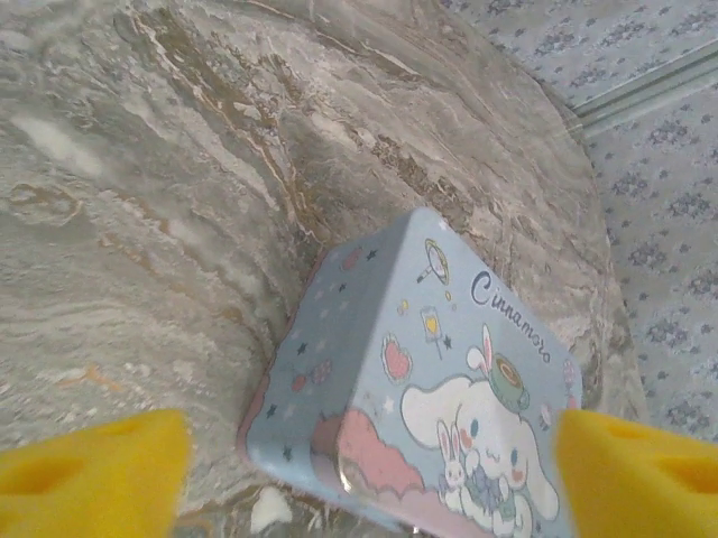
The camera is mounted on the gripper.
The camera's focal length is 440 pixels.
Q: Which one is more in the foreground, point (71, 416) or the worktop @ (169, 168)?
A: Point (71, 416) is nearer the lens.
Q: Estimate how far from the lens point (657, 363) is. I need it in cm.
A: Its depth is about 63.7 cm.
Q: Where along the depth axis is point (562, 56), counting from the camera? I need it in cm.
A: Point (562, 56) sits about 59.1 cm away.
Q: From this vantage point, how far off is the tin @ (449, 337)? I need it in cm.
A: Roughly 19.7 cm from the viewpoint.
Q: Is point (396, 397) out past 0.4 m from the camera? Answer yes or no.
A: no
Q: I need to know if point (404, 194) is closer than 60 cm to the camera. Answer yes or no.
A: yes
